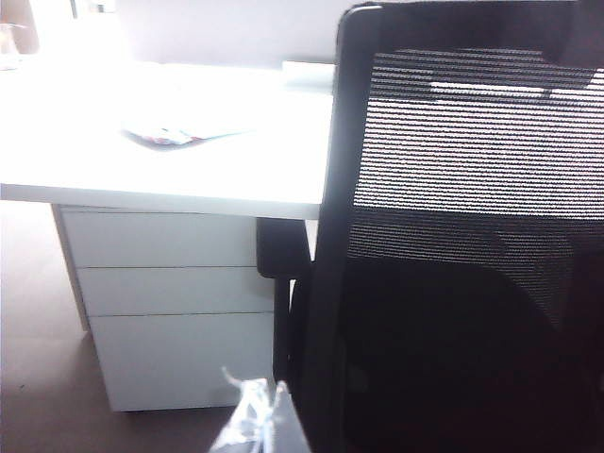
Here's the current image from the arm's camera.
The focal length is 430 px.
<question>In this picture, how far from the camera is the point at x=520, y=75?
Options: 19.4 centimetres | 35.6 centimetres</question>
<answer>35.6 centimetres</answer>
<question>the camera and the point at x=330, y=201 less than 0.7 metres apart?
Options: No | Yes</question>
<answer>Yes</answer>
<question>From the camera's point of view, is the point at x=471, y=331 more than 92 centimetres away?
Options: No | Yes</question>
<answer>No</answer>
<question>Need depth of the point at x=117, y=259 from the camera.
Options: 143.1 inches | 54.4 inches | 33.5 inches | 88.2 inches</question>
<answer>33.5 inches</answer>
